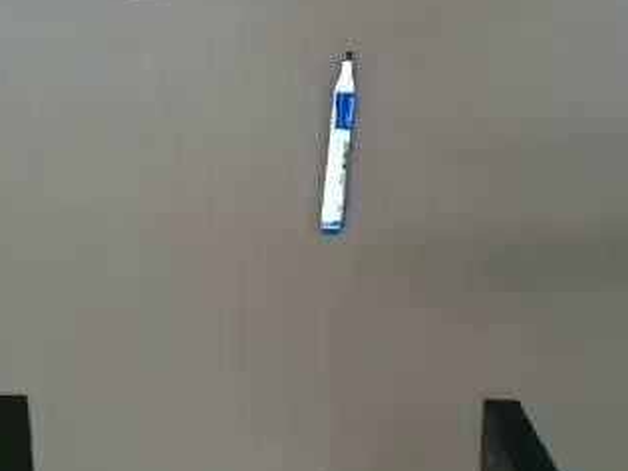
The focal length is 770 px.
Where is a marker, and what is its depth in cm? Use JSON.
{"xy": [338, 144], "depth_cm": 57.7}
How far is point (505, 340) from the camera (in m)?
0.597
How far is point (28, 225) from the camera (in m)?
0.606
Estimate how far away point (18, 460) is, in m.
0.136
